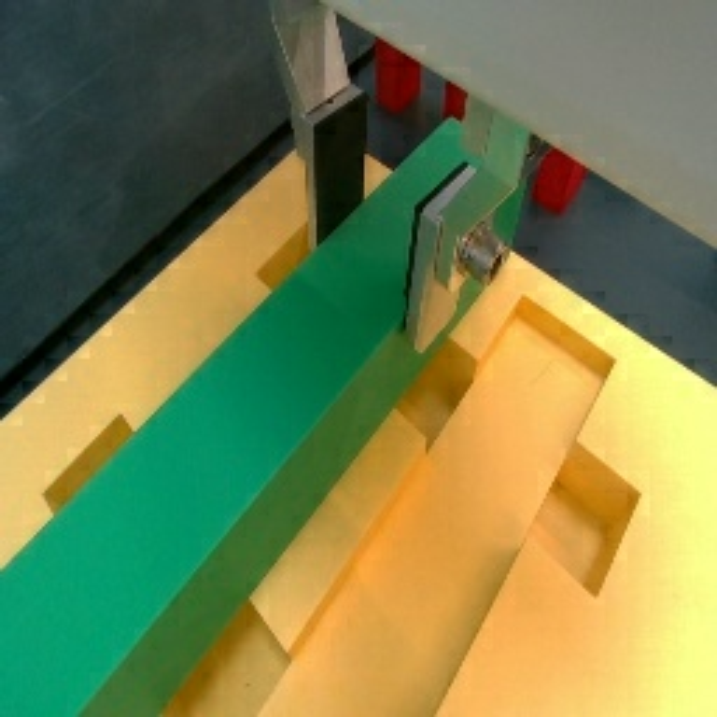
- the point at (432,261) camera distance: 4.4 in
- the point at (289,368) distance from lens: 4.9 in
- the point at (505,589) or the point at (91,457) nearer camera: the point at (505,589)
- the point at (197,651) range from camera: 4.8 in
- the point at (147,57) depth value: 10.7 in
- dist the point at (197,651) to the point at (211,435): 1.8 in
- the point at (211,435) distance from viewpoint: 4.6 in
